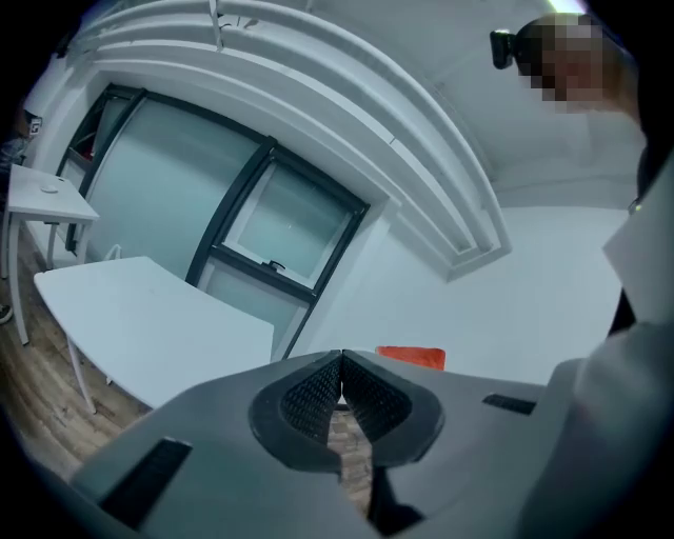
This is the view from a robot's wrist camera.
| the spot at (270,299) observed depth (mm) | 1166 |
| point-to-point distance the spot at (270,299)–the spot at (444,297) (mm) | 1545 |
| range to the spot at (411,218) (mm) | 1127 |
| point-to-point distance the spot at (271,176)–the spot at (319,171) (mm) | 361 |
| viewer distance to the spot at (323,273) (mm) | 1228 |
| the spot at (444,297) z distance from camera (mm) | 1328 |
